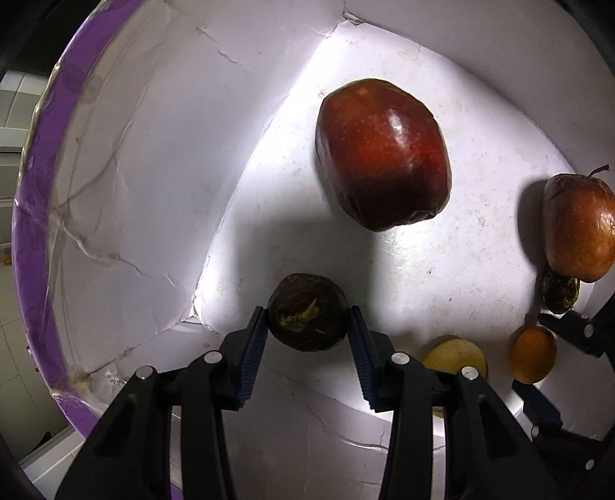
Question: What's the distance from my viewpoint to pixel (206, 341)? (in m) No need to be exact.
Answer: About 0.13 meters.

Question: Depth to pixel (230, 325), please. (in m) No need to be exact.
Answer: Roughly 0.14 meters.

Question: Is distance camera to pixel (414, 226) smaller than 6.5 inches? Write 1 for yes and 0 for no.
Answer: 1

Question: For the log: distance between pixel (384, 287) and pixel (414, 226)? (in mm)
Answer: About 35 millimeters.

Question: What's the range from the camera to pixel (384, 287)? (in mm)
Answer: It's roughly 118 millimeters from the lens.

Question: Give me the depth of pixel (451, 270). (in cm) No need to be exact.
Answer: It's roughly 11 centimeters from the lens.

